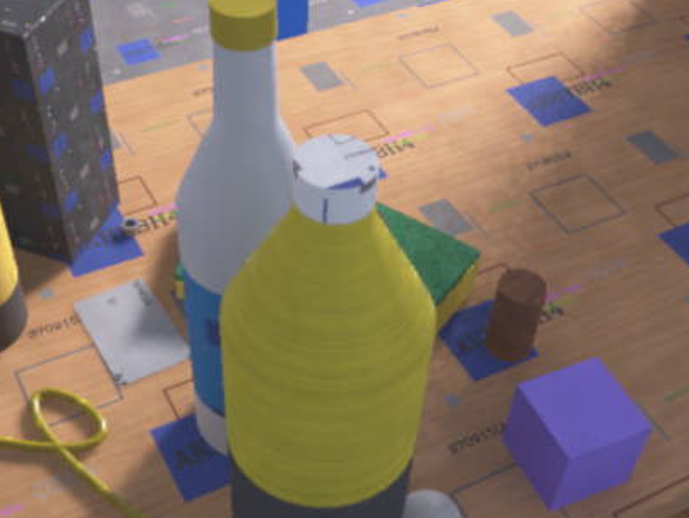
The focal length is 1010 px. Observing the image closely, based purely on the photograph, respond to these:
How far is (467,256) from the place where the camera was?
2.339 feet

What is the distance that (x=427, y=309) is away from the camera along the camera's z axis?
403 millimetres

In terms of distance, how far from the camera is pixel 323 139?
36.3 centimetres

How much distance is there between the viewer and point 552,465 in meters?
0.595

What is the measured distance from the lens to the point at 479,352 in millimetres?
703

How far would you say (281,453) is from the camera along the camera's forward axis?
41.0 centimetres
